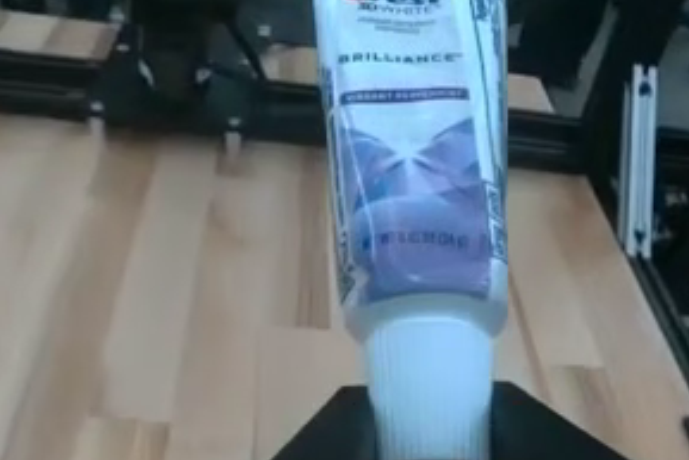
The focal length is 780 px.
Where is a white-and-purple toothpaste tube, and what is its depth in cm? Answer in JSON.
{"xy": [411, 117], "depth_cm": 11.6}
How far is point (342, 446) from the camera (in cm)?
8.3
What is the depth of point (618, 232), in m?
0.61
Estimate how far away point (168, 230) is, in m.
0.54
